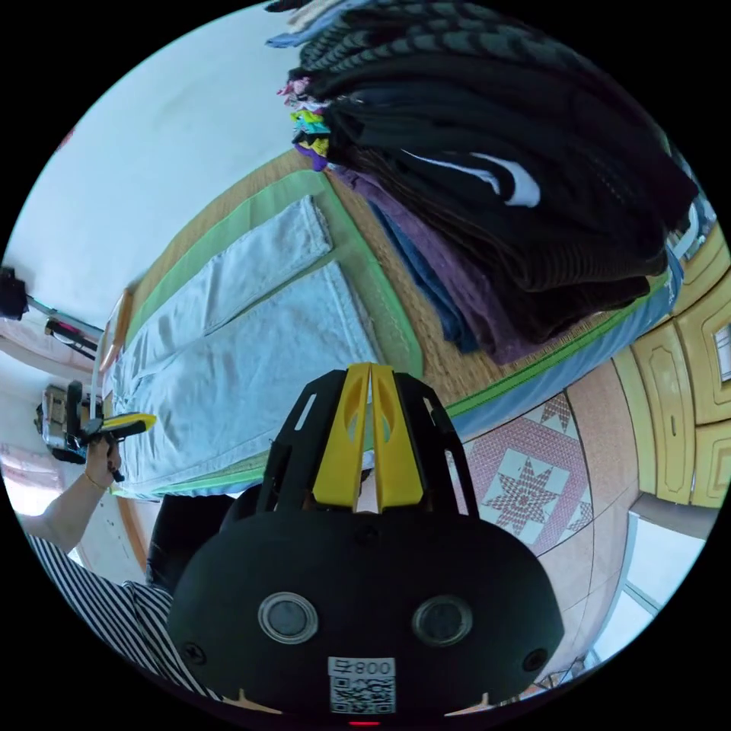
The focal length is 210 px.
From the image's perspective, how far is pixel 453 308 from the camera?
0.258 m

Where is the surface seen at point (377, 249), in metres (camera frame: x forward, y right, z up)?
(0.361, 0.014, 0.226)

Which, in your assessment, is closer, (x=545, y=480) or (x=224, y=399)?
(x=224, y=399)

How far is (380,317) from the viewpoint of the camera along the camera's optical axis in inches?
12.87

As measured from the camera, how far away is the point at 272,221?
0.469 meters

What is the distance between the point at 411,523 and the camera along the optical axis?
4.8 cm

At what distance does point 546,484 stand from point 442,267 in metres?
1.131

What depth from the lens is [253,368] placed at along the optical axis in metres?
0.365

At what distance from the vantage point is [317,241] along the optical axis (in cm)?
39.4

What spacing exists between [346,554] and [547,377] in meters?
0.352

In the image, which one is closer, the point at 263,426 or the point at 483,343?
the point at 483,343

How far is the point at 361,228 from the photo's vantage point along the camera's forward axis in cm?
38.6

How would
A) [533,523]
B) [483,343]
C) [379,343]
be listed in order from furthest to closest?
[533,523] → [379,343] → [483,343]

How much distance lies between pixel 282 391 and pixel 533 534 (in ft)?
4.281

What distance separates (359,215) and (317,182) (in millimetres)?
263

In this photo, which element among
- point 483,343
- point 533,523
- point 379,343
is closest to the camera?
point 483,343

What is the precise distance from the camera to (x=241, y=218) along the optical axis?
1.754 ft

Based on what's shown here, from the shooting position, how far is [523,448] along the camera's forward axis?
0.799 meters

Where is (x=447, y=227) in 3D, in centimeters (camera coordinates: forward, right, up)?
(20.1, 8.7, 16.2)

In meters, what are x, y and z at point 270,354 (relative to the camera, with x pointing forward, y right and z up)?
(0.359, -0.177, 0.030)

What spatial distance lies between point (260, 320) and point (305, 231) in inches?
9.10

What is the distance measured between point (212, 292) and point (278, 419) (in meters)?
0.427

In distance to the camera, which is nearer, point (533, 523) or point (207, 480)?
point (207, 480)
